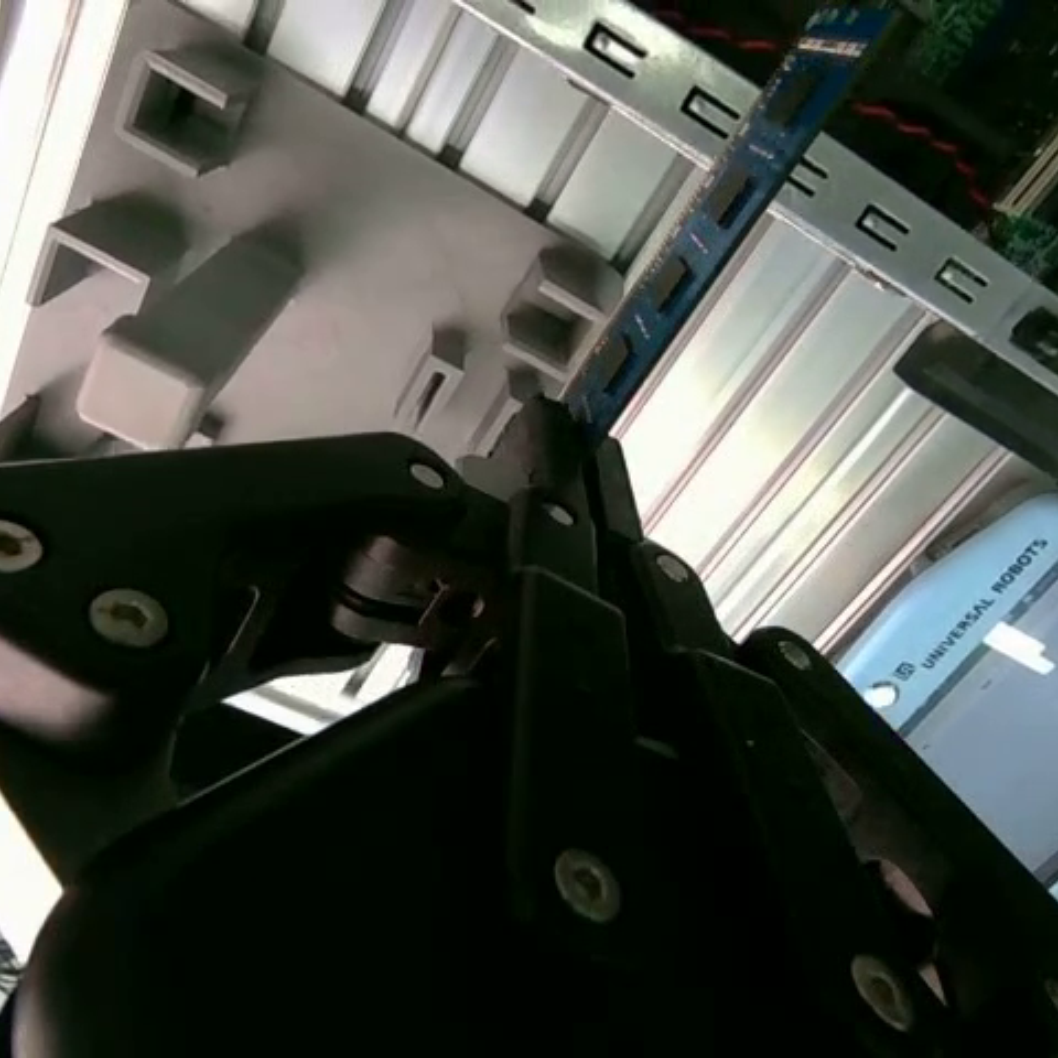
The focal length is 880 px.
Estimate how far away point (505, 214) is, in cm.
33.8
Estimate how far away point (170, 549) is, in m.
0.08
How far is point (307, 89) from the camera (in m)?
0.32
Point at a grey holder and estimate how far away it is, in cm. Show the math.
Position in the image: (186, 98)
Opposite edges: (129, 79), (240, 121)
Size in the image = sqrt((240 - 129)**2 + (121 - 79)**2) = 119 px
Real size ~ 4.1 cm
Depth = focal length * real size / size in the image = 880 * 4.1 / 119 = 30.3 cm
